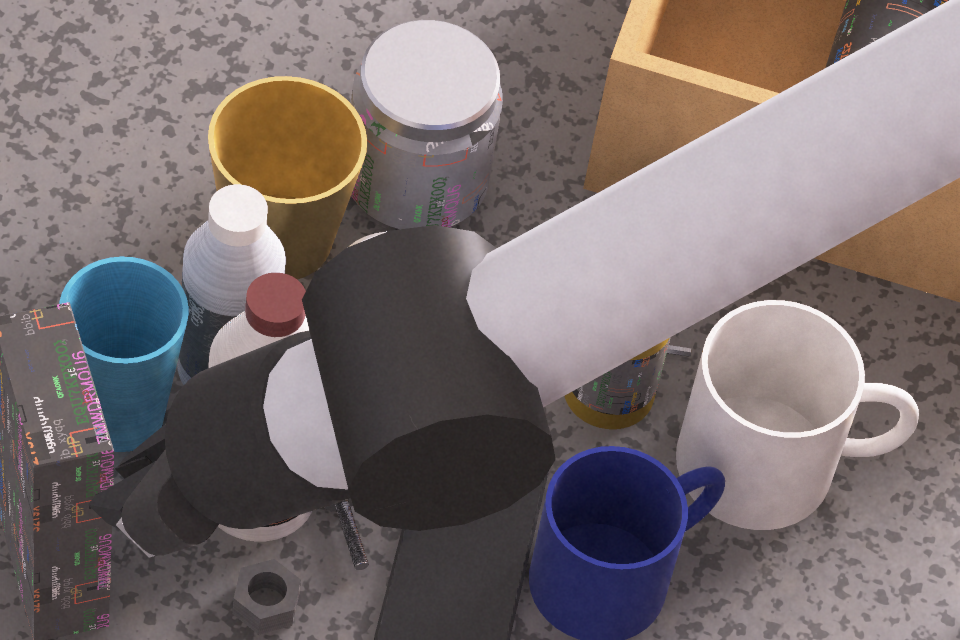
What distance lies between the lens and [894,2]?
205.5 centimetres

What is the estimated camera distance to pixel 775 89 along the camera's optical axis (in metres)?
2.095

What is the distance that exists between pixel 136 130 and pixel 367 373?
0.744 m

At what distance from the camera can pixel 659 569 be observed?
1830 millimetres

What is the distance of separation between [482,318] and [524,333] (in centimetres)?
1.7

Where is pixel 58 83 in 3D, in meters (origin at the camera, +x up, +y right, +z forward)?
(0.136, -0.242, 2.048)

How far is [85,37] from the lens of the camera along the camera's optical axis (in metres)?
2.069

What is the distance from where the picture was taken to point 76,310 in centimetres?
186.6

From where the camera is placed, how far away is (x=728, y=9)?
212.6cm

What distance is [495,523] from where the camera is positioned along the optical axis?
1902mm

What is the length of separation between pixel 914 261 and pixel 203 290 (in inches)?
16.48

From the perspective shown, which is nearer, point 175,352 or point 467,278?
point 467,278

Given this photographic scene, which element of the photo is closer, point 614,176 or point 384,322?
point 384,322

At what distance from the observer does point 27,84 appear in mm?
2046

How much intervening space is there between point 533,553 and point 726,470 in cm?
11.2

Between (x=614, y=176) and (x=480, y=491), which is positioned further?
(x=614, y=176)

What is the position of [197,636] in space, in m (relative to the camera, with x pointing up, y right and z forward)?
(-0.165, -0.147, 1.855)
